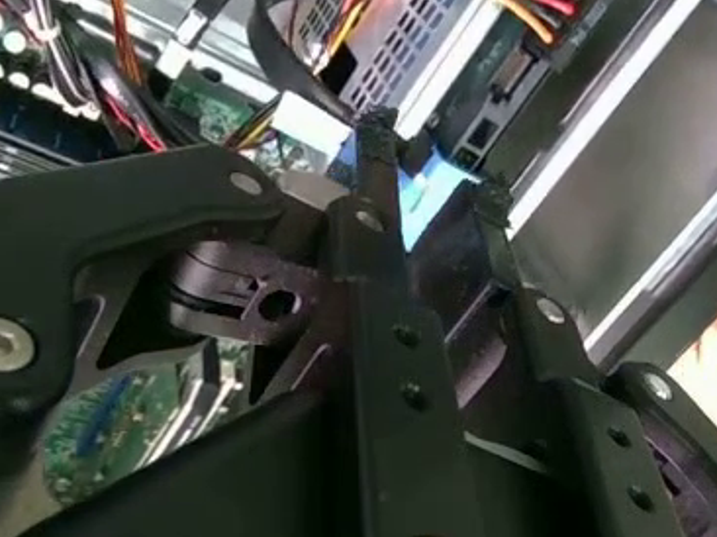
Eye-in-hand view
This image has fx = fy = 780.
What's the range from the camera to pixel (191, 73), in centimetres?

31.5 cm

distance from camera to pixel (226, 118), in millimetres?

325 mm

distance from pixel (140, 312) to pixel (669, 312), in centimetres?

16.1 cm

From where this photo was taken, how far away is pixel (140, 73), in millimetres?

258 mm

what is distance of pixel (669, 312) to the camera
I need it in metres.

0.215 m

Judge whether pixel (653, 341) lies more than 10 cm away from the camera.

yes

